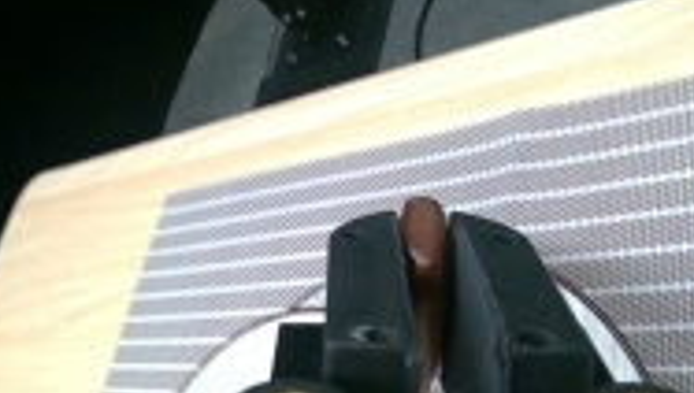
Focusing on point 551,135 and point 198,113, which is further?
point 198,113

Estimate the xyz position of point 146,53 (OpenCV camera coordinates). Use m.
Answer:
(-0.340, -0.242, 1.371)

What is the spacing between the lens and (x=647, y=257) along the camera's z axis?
0.816 ft

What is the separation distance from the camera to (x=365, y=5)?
1.55 m

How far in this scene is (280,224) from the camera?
0.38 m

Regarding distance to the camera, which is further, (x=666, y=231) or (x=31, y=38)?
(x=31, y=38)

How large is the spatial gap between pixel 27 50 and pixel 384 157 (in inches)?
39.05

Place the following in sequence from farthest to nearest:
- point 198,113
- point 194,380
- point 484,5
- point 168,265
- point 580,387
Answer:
point 198,113
point 484,5
point 168,265
point 194,380
point 580,387

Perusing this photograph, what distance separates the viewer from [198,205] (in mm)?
427

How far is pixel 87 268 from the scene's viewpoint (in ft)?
1.55

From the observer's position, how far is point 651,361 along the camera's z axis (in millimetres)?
233

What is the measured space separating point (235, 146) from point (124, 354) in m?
0.12

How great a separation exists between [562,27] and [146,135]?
1115mm

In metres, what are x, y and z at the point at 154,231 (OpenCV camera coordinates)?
(-0.106, 0.020, 0.444)

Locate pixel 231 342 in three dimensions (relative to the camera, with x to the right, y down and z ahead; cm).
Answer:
(-3.4, 4.3, 23.7)

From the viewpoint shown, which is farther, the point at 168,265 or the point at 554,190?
the point at 168,265

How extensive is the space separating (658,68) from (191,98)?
1286 millimetres

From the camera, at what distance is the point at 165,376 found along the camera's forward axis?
1.237 feet

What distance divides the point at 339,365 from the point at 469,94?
26.8 cm

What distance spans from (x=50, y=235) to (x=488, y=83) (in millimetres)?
325

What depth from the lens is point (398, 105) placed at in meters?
0.36

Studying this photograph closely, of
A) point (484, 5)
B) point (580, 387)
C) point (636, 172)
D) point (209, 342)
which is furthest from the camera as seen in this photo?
point (484, 5)

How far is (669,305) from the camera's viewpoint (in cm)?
23.8
